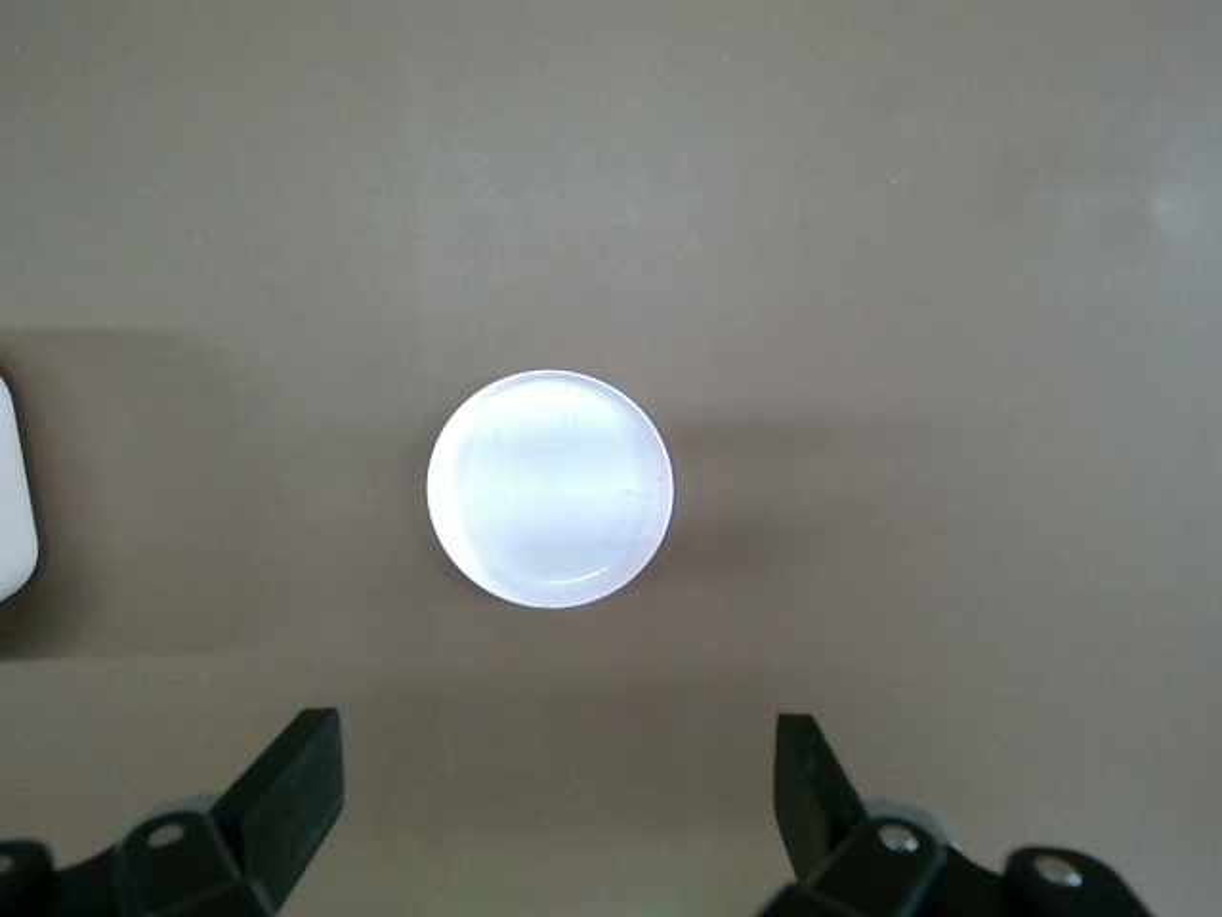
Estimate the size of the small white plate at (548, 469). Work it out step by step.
Physical span ≈ 18.5 cm
Edge pixels: (428, 489), (673, 489)
Span in pixels = 673 - 428 = 245 px
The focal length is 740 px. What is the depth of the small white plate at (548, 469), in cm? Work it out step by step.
Depth = focal length * physical span / span in pixels = 740 * 18.5 / 245 = 55.9 cm
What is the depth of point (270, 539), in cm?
57.8
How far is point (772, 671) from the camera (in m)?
0.61
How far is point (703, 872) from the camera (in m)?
0.65
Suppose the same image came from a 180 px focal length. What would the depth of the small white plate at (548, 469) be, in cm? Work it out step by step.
Depth = focal length * physical span / span in pixels = 180 * 18.5 / 245 = 13.6 cm
